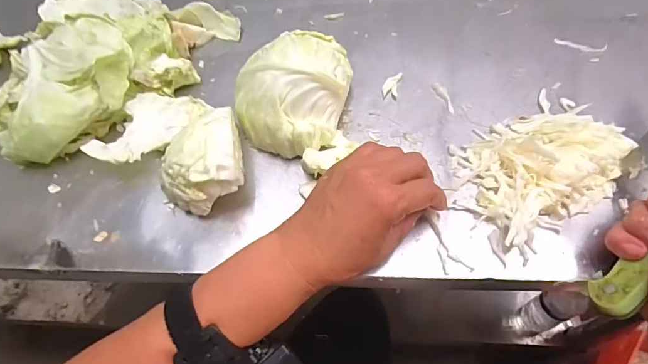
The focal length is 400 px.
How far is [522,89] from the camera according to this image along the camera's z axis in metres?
0.420

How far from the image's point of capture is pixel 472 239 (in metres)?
0.329

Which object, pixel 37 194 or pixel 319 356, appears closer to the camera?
pixel 37 194

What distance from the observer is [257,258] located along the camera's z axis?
288 mm

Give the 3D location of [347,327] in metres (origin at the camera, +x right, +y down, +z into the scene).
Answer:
(0.038, 0.231, 0.639)

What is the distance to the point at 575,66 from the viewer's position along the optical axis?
432 millimetres

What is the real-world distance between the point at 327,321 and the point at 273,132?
384 mm

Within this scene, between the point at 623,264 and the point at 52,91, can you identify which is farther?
the point at 52,91

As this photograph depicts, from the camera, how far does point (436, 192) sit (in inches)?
11.55

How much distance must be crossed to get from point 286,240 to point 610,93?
35.7cm

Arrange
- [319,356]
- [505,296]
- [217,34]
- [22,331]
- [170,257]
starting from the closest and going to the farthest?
[170,257], [217,34], [319,356], [505,296], [22,331]

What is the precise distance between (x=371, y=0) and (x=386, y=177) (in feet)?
1.102

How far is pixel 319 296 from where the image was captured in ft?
2.138

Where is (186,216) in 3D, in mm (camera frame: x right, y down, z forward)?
(-121, 30, 354)

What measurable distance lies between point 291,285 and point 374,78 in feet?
0.867

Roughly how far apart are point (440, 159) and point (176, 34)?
12.80 inches

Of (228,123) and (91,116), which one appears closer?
(228,123)

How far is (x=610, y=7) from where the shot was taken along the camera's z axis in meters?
0.482

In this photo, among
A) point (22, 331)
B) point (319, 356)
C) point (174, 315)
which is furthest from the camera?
point (22, 331)

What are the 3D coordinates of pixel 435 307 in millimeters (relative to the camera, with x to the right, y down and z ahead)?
(250, 282, 907)

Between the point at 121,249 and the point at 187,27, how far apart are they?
279 mm

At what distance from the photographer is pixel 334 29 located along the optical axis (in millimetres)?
500

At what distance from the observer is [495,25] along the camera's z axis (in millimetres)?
478
